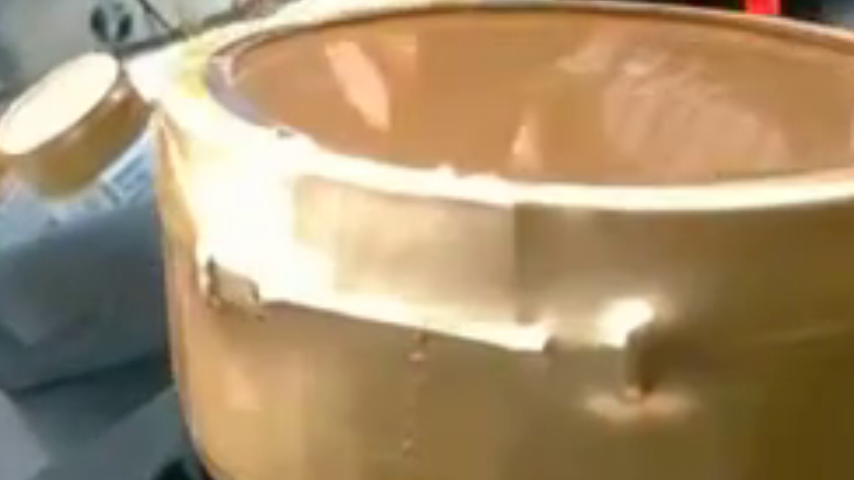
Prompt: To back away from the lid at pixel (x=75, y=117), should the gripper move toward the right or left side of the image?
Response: right

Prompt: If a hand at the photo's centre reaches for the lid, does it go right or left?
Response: left

